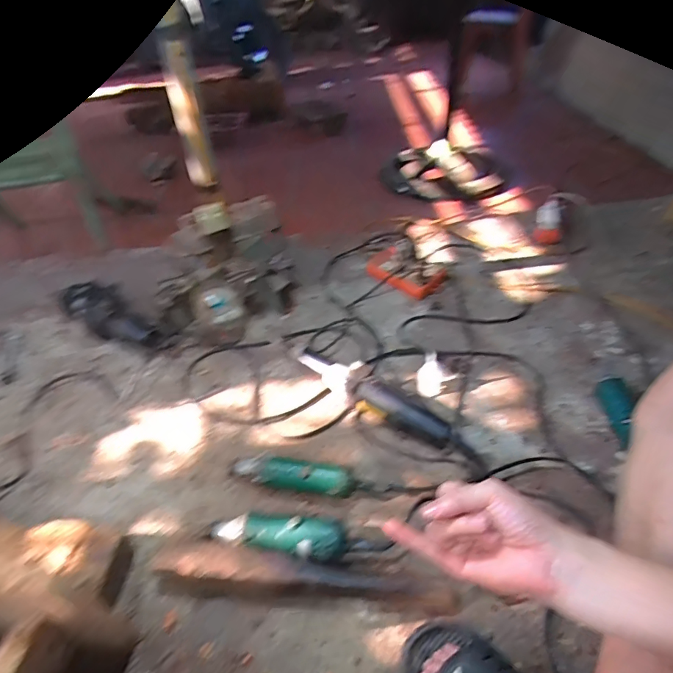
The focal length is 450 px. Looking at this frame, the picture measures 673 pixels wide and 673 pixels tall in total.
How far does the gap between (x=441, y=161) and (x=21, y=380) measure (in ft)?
4.585

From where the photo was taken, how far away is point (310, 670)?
0.548 meters

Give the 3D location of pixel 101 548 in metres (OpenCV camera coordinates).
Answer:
(-0.310, 0.280, 0.598)

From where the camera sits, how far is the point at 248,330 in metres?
0.993

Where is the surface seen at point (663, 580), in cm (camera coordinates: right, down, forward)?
(23.5, 17.5, 32.5)

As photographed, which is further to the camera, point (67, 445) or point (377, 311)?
point (377, 311)

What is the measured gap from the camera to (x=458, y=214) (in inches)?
55.63

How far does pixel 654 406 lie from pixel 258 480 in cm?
51.8

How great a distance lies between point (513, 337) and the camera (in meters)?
0.961

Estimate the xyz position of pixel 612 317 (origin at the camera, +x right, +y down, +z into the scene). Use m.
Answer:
(0.612, -0.042, 1.004)

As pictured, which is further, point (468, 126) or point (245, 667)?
point (468, 126)

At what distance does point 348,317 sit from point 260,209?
0.341 meters

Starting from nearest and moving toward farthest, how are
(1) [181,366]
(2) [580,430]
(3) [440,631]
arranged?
1. (3) [440,631]
2. (2) [580,430]
3. (1) [181,366]

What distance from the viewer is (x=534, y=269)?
1.129 m

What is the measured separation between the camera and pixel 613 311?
3.325 feet

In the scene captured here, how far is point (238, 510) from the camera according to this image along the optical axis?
71.3cm

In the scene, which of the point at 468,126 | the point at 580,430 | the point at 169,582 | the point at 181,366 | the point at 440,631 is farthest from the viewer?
the point at 468,126

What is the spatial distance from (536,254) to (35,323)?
123.3 centimetres

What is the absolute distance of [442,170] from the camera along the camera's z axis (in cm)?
162.6

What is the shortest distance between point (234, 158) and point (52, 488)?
5.153ft

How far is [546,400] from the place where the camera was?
82.7 centimetres

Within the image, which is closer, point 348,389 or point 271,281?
point 348,389

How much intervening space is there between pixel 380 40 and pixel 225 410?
7.679ft
